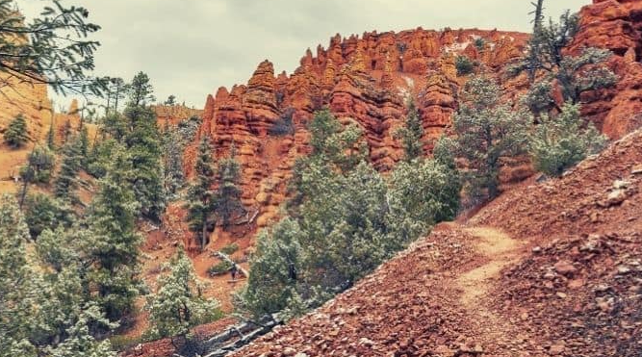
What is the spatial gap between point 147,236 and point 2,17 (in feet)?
128

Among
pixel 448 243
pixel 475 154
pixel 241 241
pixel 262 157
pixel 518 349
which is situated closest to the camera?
pixel 518 349

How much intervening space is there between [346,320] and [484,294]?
2563 millimetres

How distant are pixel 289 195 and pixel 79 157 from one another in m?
28.0

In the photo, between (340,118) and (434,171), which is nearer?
(434,171)

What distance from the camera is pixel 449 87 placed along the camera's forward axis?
149 feet

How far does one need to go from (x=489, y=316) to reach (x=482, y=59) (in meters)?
60.4

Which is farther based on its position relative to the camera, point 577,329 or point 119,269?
point 119,269

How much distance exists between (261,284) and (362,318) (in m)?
9.97

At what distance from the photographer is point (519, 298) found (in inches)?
312

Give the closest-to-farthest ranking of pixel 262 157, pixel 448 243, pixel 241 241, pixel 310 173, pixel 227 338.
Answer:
pixel 448 243
pixel 227 338
pixel 310 173
pixel 241 241
pixel 262 157

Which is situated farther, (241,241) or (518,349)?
(241,241)

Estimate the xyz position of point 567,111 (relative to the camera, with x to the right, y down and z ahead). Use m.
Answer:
(10.55, -2.92, 19.96)

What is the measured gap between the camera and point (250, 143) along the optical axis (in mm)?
47884

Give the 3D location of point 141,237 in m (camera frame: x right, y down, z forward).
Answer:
(-10.01, 3.26, 24.88)

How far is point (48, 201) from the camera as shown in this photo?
42.3 m

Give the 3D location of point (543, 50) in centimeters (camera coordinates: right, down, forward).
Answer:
(1413, -819, 2943)

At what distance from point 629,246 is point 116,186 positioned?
23381mm

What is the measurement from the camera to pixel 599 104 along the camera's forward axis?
25.2 m

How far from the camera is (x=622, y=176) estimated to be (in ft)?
38.9

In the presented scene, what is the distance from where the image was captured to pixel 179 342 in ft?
64.1

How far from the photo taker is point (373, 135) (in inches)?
1840

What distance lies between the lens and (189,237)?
41.0 meters
